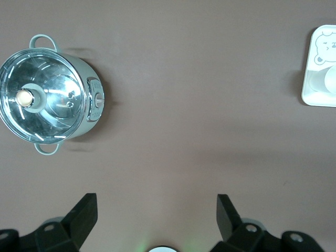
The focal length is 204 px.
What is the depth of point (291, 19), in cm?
56.7
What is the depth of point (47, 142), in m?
0.524
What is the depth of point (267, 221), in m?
0.666
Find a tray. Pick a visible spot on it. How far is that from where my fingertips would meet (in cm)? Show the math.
Where the fingertips would meet: at (156, 205), depth ≈ 16.4 cm
Tray: at (306, 97), depth ≈ 58.7 cm
Ahead = object depth − fingertip depth = 58.7 − 16.4 = 42.3 cm
Right of the fingertips ≈ 40.8 cm
Down from the fingertips ≈ -15.2 cm
Distance = √(ahead² + right² + down²) = √(42.3² + 40.8² + (-15.2)²) = 60.7 cm
